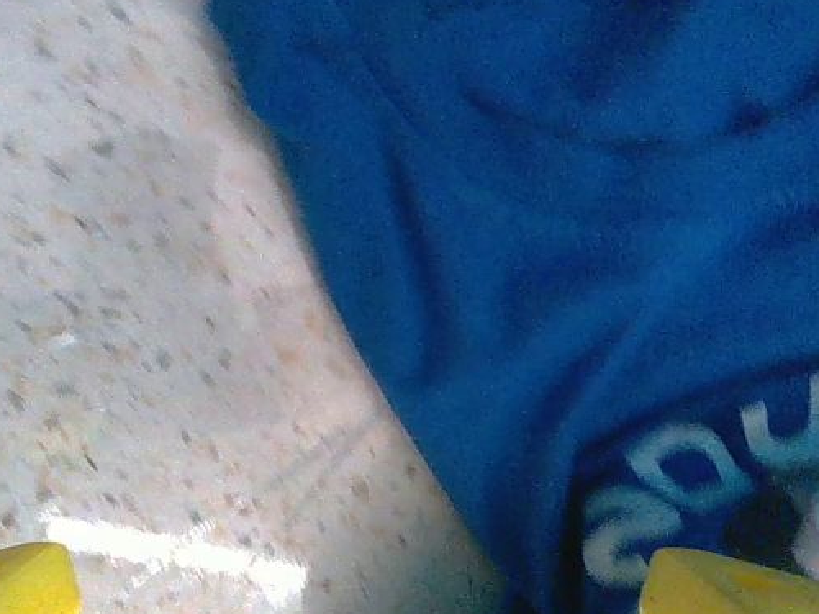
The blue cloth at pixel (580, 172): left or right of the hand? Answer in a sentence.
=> To bring the tool in line with the blue cloth at pixel (580, 172), nudge it right.
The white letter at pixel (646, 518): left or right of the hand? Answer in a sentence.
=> To bring the tool in line with the white letter at pixel (646, 518), nudge it right.
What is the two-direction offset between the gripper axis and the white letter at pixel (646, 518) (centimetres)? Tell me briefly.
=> Shift 7 centimetres to the right and 3 centimetres down.
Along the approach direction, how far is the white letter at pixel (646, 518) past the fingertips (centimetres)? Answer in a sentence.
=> Measured along the approach axis, the fingertips are short of the white letter at pixel (646, 518) by 5 centimetres.
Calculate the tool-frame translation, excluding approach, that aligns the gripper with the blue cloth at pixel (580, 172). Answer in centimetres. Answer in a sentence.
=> It's 5 centimetres to the right and 4 centimetres up in the gripper's frame.
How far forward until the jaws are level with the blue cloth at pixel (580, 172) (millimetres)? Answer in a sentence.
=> Along where the gripper points, the separation between its tips and the blue cloth at pixel (580, 172) is 72 millimetres.
